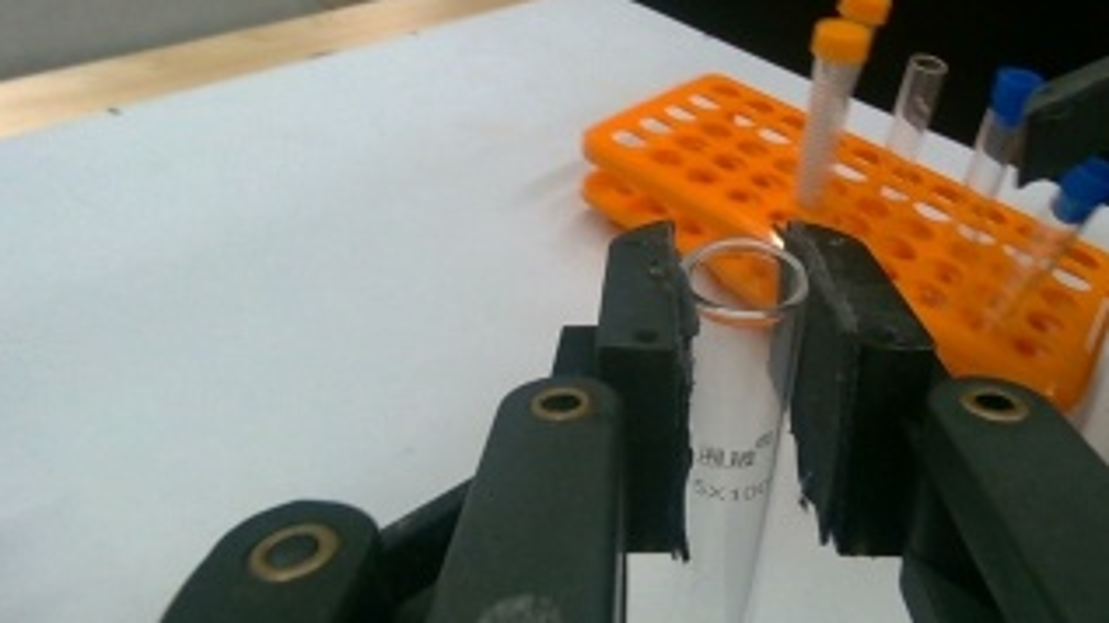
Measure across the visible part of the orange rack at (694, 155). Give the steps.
True span ≈ 24.2 cm
Opposite edges: (606, 121), (1102, 341)
Apparent span = sqrt((1102 - 606)^2 + (341 - 121)^2) = 543 px
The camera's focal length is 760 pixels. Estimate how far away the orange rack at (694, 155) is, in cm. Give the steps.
Distance from the camera = focal length * true span / apparent span = 760 * 24.2 / 543 = 33.9 cm
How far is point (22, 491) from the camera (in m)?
0.236
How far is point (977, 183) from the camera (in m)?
0.320
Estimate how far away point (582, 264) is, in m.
0.368
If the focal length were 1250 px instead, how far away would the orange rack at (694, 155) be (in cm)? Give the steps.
Distance from the camera = focal length * true span / apparent span = 1250 * 24.2 / 543 = 55.7 cm
